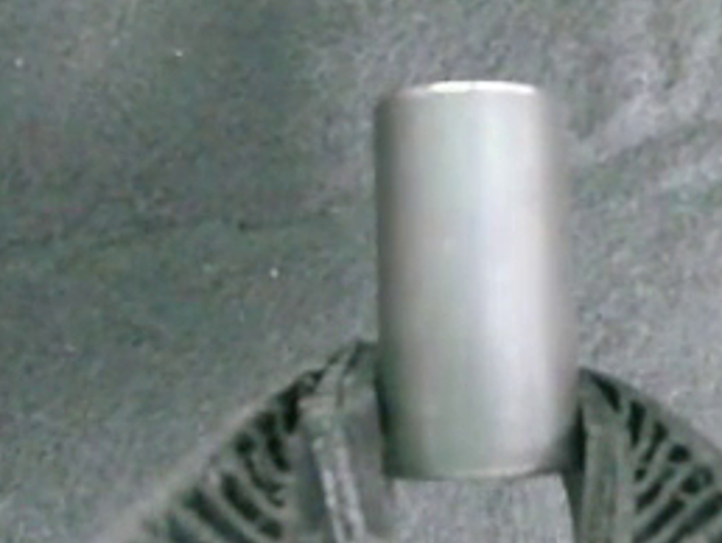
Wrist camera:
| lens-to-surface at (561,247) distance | 12.9 cm |
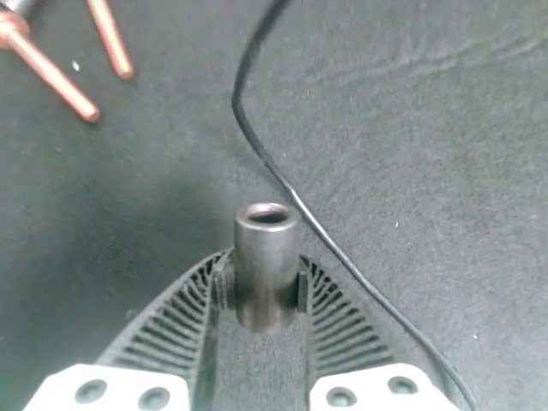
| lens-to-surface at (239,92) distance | 19.7 cm |
